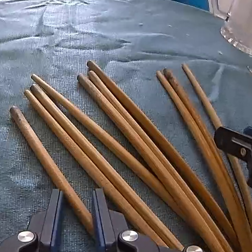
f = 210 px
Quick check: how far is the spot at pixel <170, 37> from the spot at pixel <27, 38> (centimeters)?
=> 18.4 cm
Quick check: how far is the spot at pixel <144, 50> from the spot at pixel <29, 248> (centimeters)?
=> 22.4 cm
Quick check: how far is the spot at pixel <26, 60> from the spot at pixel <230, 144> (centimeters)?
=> 19.6 cm
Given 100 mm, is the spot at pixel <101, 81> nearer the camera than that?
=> no
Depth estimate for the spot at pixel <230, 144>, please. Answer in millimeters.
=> 148 mm
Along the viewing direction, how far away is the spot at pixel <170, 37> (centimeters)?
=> 26.8 cm
